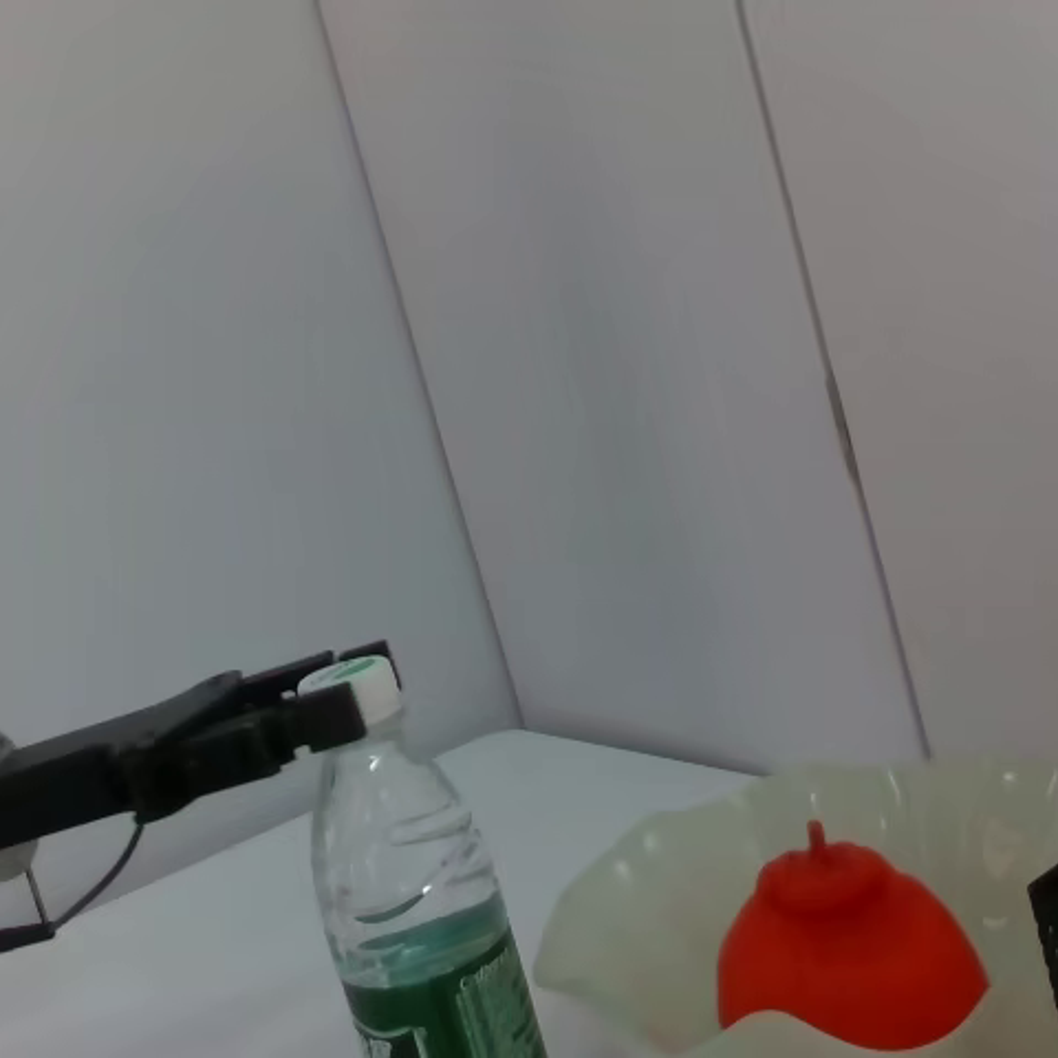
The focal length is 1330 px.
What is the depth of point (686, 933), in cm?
52.1
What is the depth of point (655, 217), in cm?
68.5
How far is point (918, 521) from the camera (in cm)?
59.2
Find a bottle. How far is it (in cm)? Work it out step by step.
Location: (422, 946)
Endpoints: (319, 896), (484, 847)
Size in the image = √((484 - 319)² + (896 - 847)²) = 172 px
Physical size ≈ 5.8 cm
Distance = focal length × physical size / size in the image = 1330 × 5.8 / 172 = 44.8 cm
